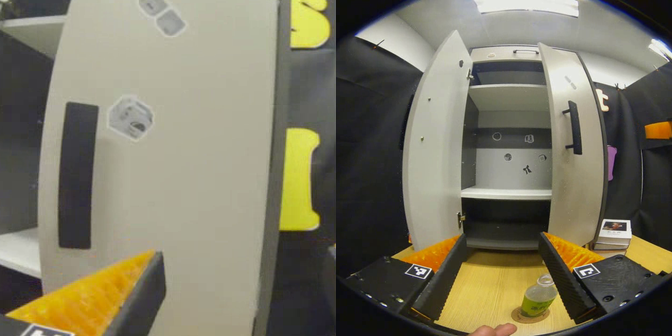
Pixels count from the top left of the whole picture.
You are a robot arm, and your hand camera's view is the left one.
From the look of it, the point at [197, 96] is 398 millimeters from the camera.
In this photo, of the point at [44, 36] and the point at [213, 20], the more distant one is the point at [44, 36].
From the point at [207, 323] to the point at [286, 75] it is 390 millimeters.
The distance between the lens and the point at [207, 323] is 421 millimeters.
The real-world distance between the point at [98, 298] and the point at [44, 36] is approximately 569 millimeters.
The distance from the camera to the point at [286, 75] is 388 millimeters.
The depth at the point at [98, 298] is 116 millimeters.
